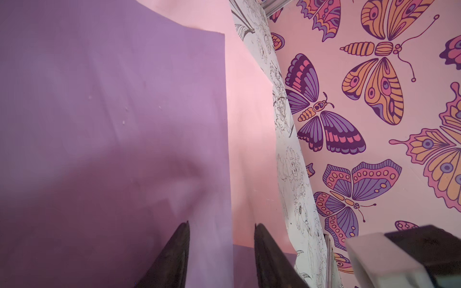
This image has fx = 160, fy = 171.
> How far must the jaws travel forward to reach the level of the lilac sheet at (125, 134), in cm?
2.2 centimetres
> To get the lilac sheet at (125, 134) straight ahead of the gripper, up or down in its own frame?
Up
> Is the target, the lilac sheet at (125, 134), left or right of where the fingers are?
Left
